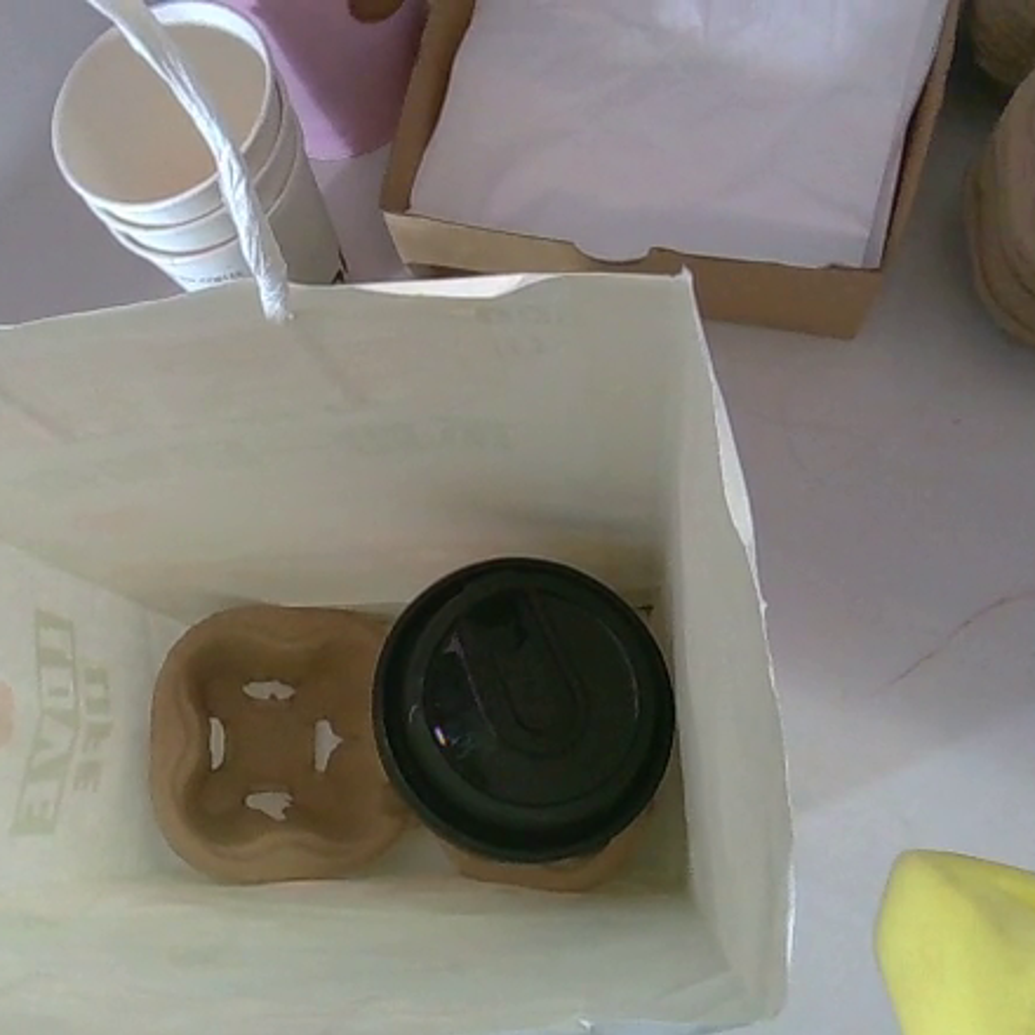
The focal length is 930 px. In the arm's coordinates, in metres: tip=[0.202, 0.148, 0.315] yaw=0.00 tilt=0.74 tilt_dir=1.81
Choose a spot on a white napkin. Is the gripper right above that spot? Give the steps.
White napkin: pixel (617, 128)
Going straight down, the gripper lands at: (547, 832)
Error right in the image: about 0.033 m
Error up in the image: about 0.302 m
Image right, in the arm's axes = (cos(yaw), sin(yaw)) = (cos(0.00), sin(0.00)) = (1.000, 0.000)
Image up, in the arm's axes = (-sin(yaw), cos(yaw)) = (0.000, 1.000)
Move = error right * image right + error up * image up = 0.033 * (1.000, 0.000) + 0.302 * (0.000, 1.000) = (0.033, 0.302) m
Goal = tip + move = (0.202, 0.148) + (0.033, 0.302) = (0.235, 0.450) m
Distance to move = sqrt(0.033^2 + 0.302^2) = 0.304 m
Lined up (within 0.02 m)? 0.304 >= 0.02, so no
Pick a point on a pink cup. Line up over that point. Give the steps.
Pink cup: pixel (346, 64)
Going straight down, the gripper lands at: (547, 832)
Error right in the image: about -0.087 m
Error up in the image: about 0.335 m
Image right, in the arm's axes = (cos(yaw), sin(yaw)) = (cos(0.00), sin(0.00)) = (1.000, 0.000)
Image up, in the arm's axes = (-sin(yaw), cos(yaw)) = (0.000, 1.000)
Move = error right * image right + error up * image up = -0.087 * (1.000, 0.000) + 0.335 * (0.000, 1.000) = (-0.087, 0.335) m
Goal = tip + move = (0.202, 0.148) + (-0.087, 0.335) = (0.115, 0.483) m
Distance to move = sqrt((-0.087)^2 + 0.335^2) = 0.346 m
Lined up to begin with (within 0.02 m)? 0.346 >= 0.02, so no
